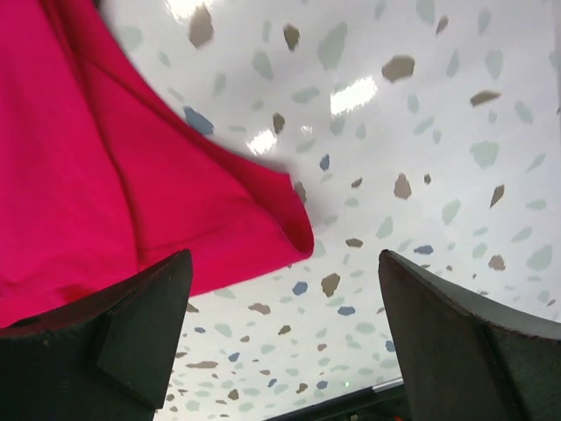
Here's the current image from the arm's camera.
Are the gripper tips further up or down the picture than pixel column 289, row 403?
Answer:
up
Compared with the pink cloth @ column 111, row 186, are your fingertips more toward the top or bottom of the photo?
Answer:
bottom
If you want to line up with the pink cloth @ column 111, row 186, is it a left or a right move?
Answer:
left
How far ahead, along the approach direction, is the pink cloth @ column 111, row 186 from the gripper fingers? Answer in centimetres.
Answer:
7.4
